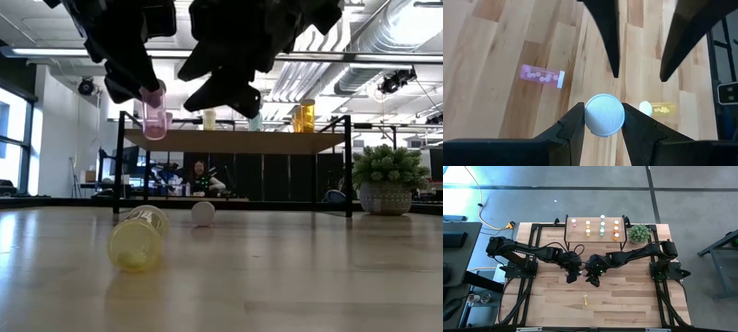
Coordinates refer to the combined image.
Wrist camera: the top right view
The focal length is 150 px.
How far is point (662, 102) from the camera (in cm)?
29.0
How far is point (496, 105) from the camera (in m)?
0.211
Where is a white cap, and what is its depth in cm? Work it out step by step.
Location: (604, 115)
Edges: (604, 93), (604, 137)
Size in the image = 137 − 93 = 44 px
Physical size ≈ 2.6 cm
Depth = focal length × physical size / size in the image = 150 × 2.6 / 44 = 8.9 cm
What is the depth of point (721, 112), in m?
0.317
